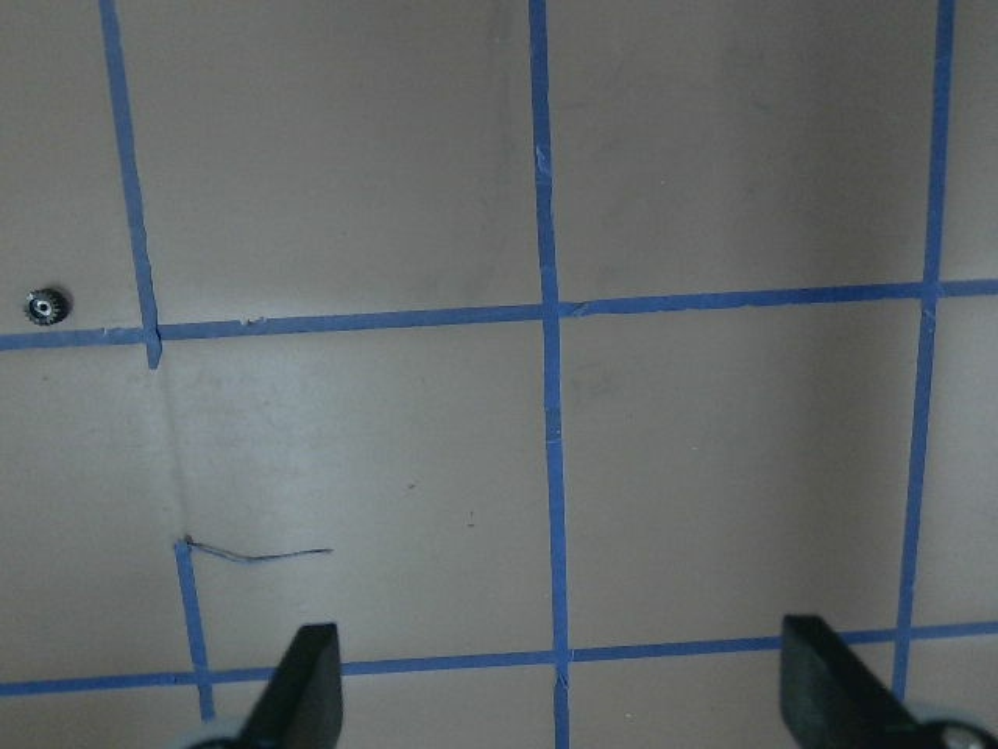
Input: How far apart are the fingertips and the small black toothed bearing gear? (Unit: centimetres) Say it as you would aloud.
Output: forty-one centimetres
